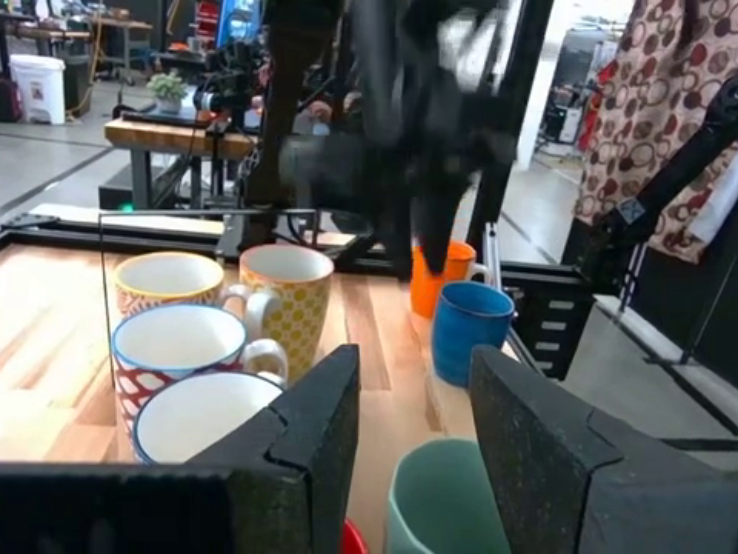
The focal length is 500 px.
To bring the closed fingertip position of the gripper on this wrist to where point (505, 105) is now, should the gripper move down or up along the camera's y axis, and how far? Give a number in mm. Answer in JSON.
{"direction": "up", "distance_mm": 126}

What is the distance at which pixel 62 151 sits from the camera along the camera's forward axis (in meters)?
4.525

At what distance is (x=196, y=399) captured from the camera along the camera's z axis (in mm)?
284

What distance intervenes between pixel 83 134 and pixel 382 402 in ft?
18.632

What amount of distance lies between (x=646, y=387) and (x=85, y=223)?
2.407 meters

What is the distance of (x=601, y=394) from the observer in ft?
7.275

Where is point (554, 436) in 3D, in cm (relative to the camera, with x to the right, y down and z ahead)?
(2.5, 2.2, 6.7)

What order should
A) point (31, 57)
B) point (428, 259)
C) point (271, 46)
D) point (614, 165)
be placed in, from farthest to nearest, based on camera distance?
1. point (31, 57)
2. point (614, 165)
3. point (271, 46)
4. point (428, 259)

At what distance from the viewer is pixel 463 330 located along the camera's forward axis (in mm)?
545

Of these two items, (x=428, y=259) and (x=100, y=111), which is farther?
(x=100, y=111)

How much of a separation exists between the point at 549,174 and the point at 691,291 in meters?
2.685

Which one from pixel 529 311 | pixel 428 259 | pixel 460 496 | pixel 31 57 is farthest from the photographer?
pixel 31 57

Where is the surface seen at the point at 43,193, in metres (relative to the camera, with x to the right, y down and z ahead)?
(-2.278, -0.587, 3.503)

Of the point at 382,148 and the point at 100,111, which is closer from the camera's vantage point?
the point at 382,148

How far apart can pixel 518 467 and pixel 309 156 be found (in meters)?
0.252

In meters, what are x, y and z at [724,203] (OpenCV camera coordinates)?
(1.660, -0.341, 2.280)

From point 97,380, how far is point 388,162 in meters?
0.384

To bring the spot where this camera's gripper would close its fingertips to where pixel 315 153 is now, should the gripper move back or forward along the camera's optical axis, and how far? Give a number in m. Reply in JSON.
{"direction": "forward", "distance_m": 0.191}

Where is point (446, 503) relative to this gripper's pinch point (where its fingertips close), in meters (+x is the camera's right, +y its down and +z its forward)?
(0.035, 0.118, 0.190)

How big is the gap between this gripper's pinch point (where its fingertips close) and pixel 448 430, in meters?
0.429

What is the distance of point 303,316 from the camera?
446 mm

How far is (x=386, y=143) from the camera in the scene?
0.334 m

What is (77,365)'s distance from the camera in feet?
1.717

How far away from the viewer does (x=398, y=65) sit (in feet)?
1.063

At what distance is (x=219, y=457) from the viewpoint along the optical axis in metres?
0.061

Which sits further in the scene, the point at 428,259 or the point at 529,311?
the point at 529,311

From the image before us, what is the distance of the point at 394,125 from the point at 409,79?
0.100 ft
